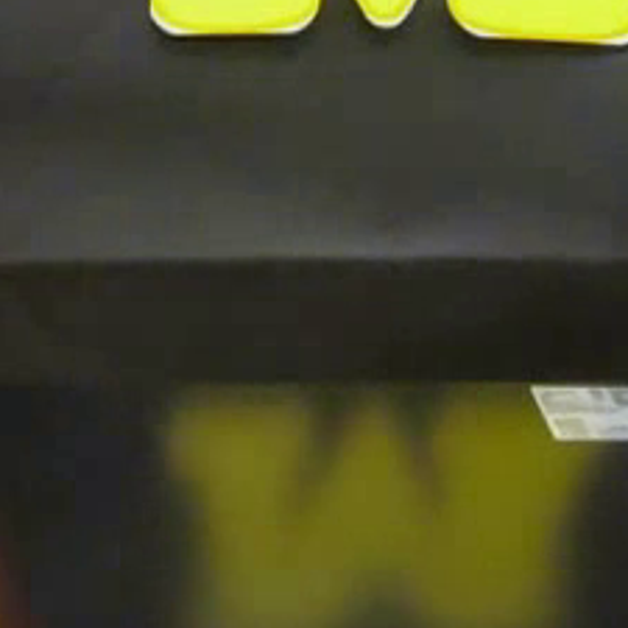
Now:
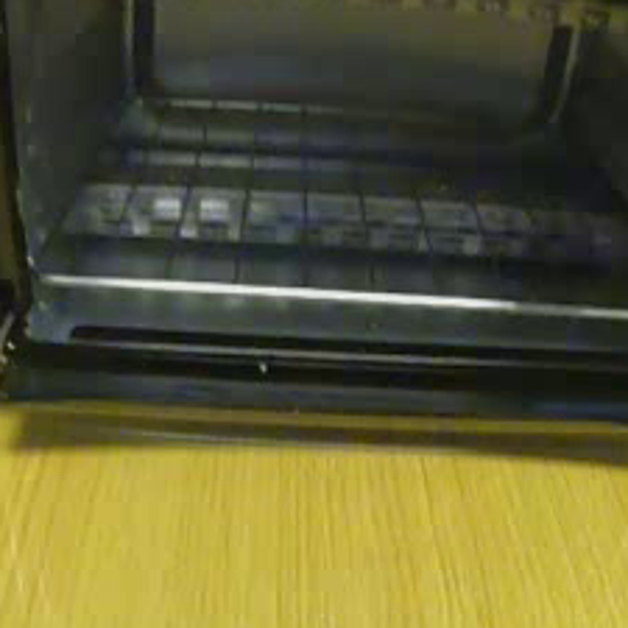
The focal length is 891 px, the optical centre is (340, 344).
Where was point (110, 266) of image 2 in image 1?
out of view
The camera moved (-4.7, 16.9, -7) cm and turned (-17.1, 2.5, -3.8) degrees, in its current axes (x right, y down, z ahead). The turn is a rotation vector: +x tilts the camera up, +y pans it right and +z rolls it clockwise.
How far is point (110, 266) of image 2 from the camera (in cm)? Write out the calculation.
Same point in image 1: out of view, so can't triangulate
Depth by eye: about 31.4 cm
